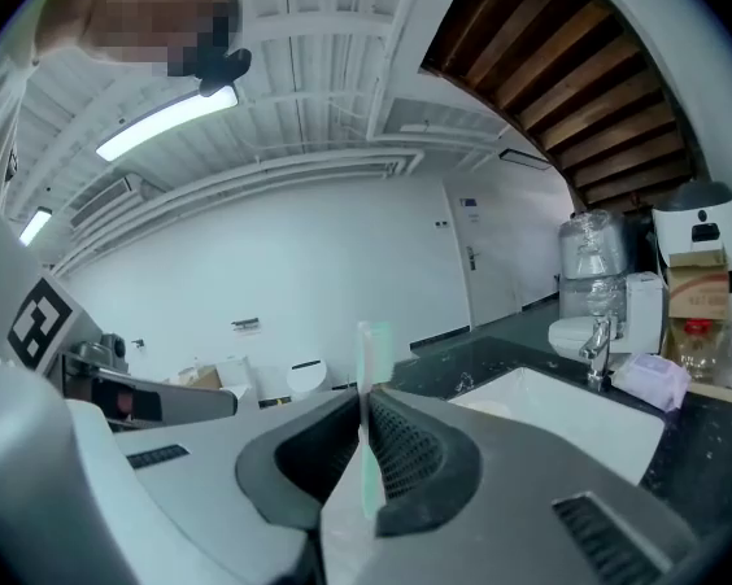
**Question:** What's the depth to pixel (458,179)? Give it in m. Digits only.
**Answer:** 2.63

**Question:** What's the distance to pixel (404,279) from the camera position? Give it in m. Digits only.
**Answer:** 2.46

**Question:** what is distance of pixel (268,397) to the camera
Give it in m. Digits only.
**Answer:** 2.15

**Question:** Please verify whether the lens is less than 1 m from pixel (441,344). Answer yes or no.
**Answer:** no

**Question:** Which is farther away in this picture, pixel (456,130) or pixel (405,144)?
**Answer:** pixel (405,144)

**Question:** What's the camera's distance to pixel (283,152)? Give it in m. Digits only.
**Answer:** 1.95

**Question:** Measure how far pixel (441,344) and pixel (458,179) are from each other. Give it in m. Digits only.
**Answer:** 2.48

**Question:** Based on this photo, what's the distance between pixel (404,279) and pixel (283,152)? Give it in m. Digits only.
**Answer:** 2.18

